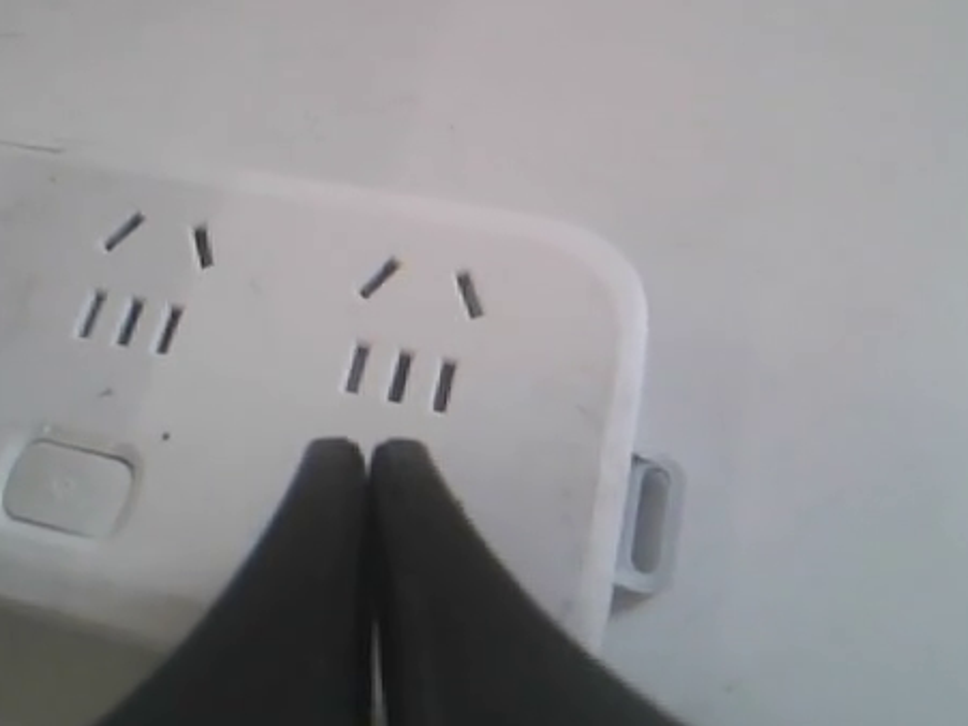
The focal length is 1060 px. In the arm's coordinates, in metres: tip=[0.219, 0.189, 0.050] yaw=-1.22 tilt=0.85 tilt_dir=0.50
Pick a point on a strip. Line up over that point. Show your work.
Strip: pixel (196, 366)
Spot straight below the gripper: (382, 599)
Error right in the image ≈ -0.020 m
Error up in the image ≈ 0.024 m
Image right, in the arm's axes = (cos(yaw), sin(yaw)) = (cos(-1.22), sin(-1.22)) = (0.344, -0.939)
Image up, in the arm's axes = (-sin(yaw), cos(yaw)) = (0.939, 0.344)
Move = error right × image right + error up × image up = -0.020 × (0.344, -0.939) + 0.024 × (0.939, 0.344) = (0.016, 0.027) m
Target = tip + move = (0.219, 0.189) + (0.016, 0.027) = (0.235, 0.216) m
Length of the move = √(0.016² + 0.027²) = 0.031 m
Lined up before moving (within 0.02 m)? 0.031 ≥ 0.02, so no
